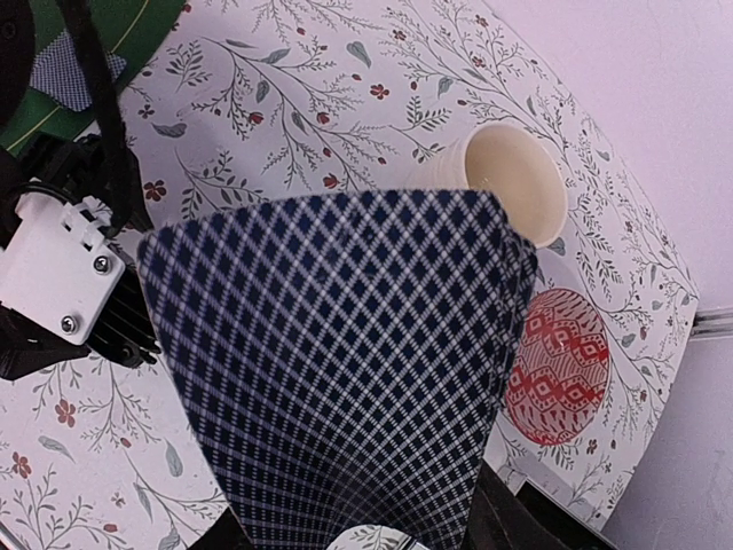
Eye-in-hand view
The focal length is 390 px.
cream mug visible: 1
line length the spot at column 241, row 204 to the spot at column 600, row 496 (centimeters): 45
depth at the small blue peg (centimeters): can't see any small blue peg
